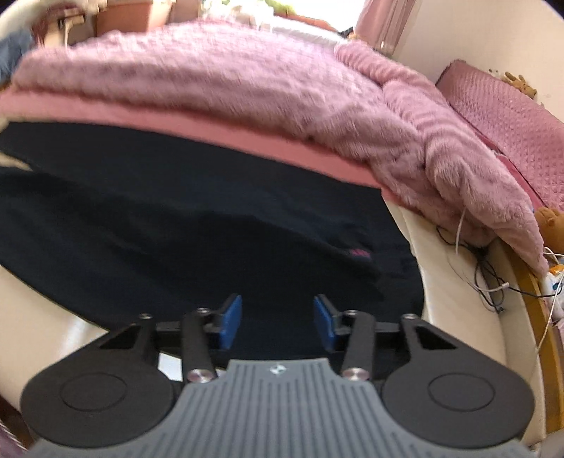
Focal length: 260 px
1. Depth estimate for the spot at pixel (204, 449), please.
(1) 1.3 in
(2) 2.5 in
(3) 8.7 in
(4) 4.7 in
(1)
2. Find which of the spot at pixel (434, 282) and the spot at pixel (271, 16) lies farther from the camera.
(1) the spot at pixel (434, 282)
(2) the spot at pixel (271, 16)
(2)
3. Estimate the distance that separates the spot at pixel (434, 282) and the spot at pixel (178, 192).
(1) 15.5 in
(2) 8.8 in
(1)
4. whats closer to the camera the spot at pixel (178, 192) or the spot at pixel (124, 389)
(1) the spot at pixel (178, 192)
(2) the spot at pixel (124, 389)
(2)
